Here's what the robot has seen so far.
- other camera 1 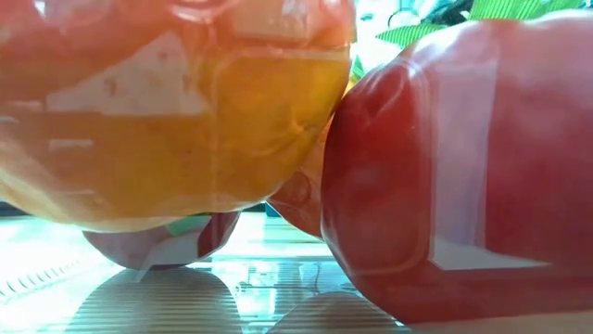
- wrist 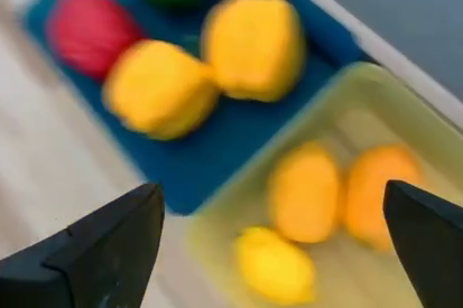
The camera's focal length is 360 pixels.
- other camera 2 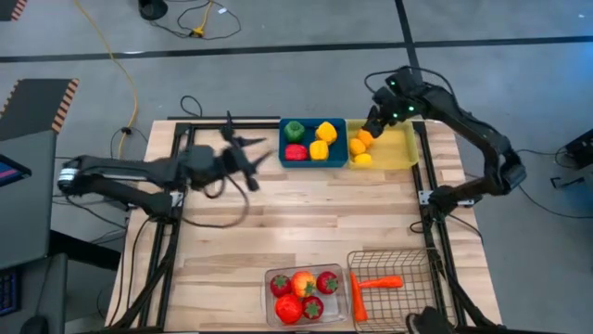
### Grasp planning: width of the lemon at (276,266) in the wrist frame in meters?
0.043

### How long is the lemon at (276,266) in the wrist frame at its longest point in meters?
0.069

